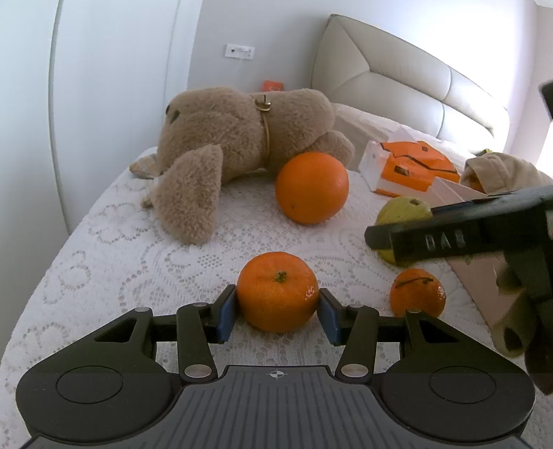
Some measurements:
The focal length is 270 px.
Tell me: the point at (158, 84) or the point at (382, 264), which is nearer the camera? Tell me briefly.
Should be the point at (382, 264).

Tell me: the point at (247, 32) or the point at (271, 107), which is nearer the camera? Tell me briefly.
Should be the point at (271, 107).

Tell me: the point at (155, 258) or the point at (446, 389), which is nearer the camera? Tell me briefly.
Should be the point at (446, 389).

